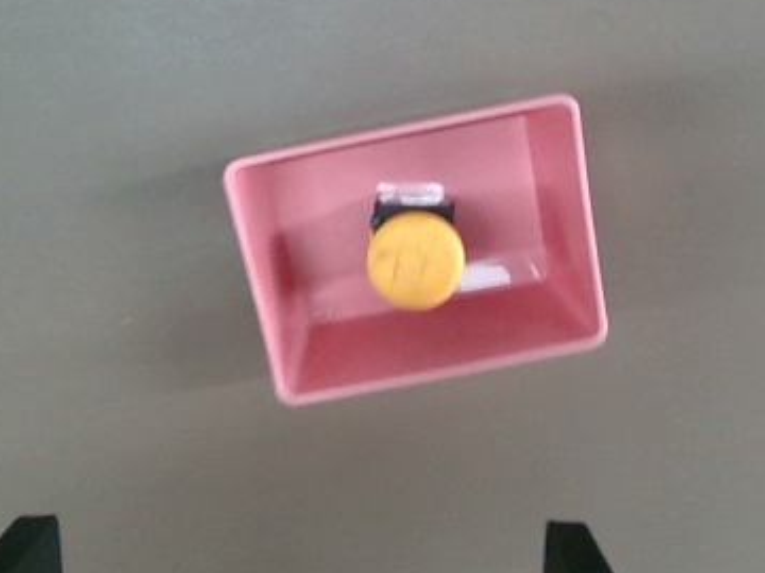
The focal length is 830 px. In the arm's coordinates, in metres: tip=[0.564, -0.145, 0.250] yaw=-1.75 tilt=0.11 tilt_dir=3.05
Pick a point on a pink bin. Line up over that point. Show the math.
Pink bin: pixel (508, 164)
Spot straight below the gripper: (331, 248)
Gap right in the image ≈ 0.087 m
Gap up in the image ≈ 0.041 m
Image right, in the arm's axes = (cos(yaw), sin(yaw)) = (cos(-1.75), sin(-1.75)) = (-0.178, -0.984)
Image up, in the arm's axes = (-sin(yaw), cos(yaw)) = (0.984, -0.178)
Move = gap right × image right + gap up × image up = 0.087 × (-0.178, -0.984) + 0.041 × (0.984, -0.178) = (0.025, -0.093) m
Goal = tip + move = (0.564, -0.145) + (0.025, -0.093) = (0.589, -0.238) m
Distance to move = √(0.025² + (-0.093)²) = 0.096 m
Lined up before moving (within 0.02 m)? 0.096 ≥ 0.02, so no
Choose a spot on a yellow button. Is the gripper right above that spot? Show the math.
Yellow button: pixel (413, 249)
Spot straight below the gripper: (331, 248)
Gap right in the image ≈ 0.034 m
Gap up in the image ≈ 0.019 m
Image right, in the arm's axes = (cos(yaw), sin(yaw)) = (cos(-1.75), sin(-1.75)) = (-0.178, -0.984)
Image up, in the arm's axes = (-sin(yaw), cos(yaw)) = (0.984, -0.178)
Move = gap right × image right + gap up × image up = 0.034 × (-0.178, -0.984) + 0.019 × (0.984, -0.178) = (0.013, -0.037) m
Goal = tip + move = (0.564, -0.145) + (0.013, -0.037) = (0.577, -0.182) m
Distance to move = √(0.013² + (-0.037)²) = 0.039 m
Lined up (within 0.02 m)? 0.039 ≥ 0.02, so no
